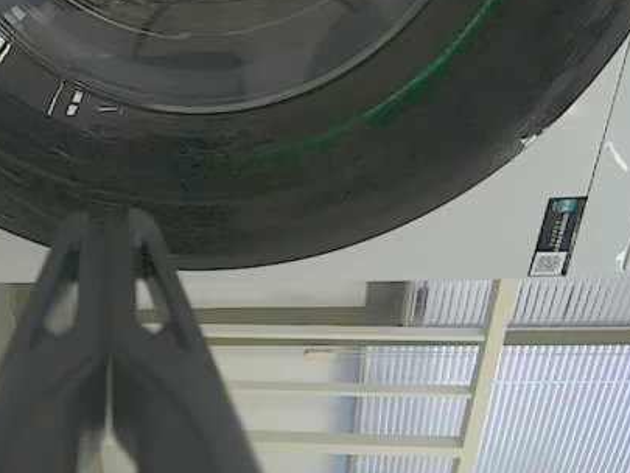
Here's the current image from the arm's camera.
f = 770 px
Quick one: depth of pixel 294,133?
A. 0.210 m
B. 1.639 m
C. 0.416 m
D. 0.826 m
C. 0.416 m

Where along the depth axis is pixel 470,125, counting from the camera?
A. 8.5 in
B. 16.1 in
B. 16.1 in

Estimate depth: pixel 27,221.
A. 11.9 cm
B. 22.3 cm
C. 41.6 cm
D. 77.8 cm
C. 41.6 cm

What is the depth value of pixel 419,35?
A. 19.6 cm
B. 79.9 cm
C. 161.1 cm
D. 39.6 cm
D. 39.6 cm

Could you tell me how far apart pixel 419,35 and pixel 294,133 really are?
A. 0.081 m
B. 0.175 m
A. 0.081 m

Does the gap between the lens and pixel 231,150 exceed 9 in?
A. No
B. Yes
B. Yes

